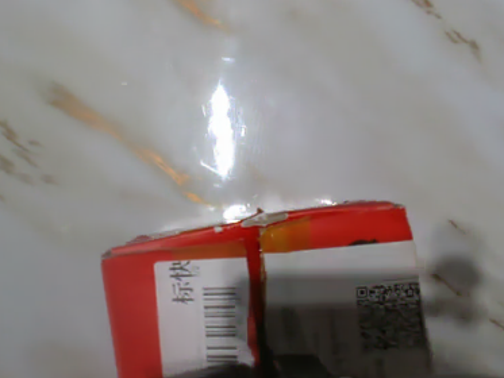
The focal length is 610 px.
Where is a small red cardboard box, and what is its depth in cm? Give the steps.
Position in the image: (184, 278)
Edges: (113, 335), (406, 216)
Size in the image = sqrt((406 - 113)^2 + (335 - 216)^2) = 316 px
Physical size: about 12.5 cm
Depth = focal length * physical size / size in the image = 610 * 12.5 / 316 = 24.1 cm
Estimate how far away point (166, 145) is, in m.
0.38
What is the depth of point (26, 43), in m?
0.38
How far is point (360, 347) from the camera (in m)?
0.23
